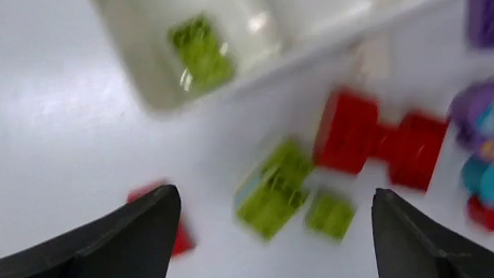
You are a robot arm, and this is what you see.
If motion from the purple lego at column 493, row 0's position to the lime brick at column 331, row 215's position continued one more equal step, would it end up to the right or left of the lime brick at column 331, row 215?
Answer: left
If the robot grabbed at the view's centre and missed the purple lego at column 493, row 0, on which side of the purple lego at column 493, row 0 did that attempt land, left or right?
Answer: left
